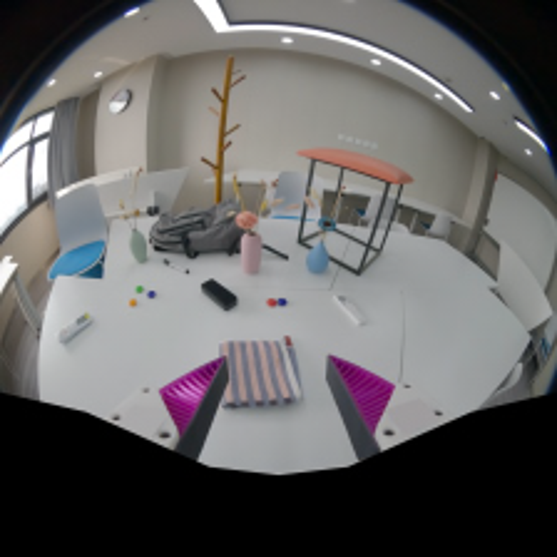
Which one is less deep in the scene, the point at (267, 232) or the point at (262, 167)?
the point at (267, 232)
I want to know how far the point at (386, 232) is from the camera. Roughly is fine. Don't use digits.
one hundred one centimetres
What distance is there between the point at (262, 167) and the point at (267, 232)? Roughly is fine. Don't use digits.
one hundred ninety-one centimetres
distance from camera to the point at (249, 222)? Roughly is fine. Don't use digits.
sixty-five centimetres
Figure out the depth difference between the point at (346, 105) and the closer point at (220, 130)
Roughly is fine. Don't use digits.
ninety-nine centimetres
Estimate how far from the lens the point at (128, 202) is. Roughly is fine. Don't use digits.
one hundred forty-two centimetres
